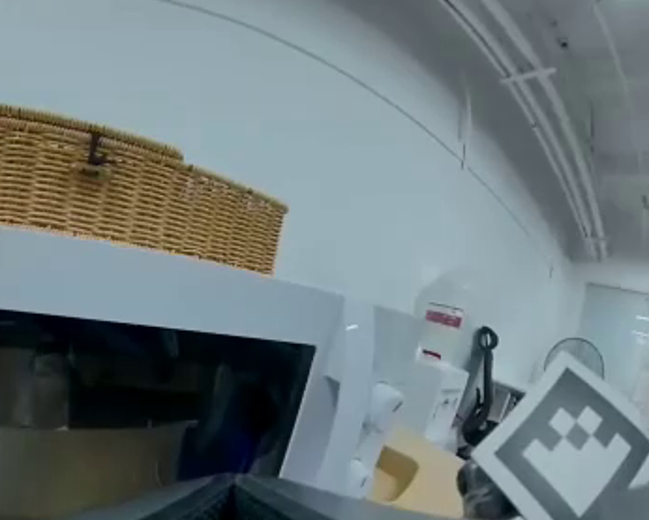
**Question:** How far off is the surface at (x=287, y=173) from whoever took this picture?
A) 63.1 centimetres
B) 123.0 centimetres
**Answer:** B) 123.0 centimetres

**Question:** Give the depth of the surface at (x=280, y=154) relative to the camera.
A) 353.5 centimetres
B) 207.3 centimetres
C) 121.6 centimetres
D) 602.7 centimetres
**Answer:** C) 121.6 centimetres

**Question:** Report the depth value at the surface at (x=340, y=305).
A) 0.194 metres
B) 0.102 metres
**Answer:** A) 0.194 metres

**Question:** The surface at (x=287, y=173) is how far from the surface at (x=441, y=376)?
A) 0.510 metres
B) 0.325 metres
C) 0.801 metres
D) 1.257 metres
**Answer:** D) 1.257 metres

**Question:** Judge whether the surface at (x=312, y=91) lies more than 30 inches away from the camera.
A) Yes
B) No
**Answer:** A) Yes

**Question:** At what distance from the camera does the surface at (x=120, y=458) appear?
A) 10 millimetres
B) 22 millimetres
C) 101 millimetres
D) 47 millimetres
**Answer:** C) 101 millimetres

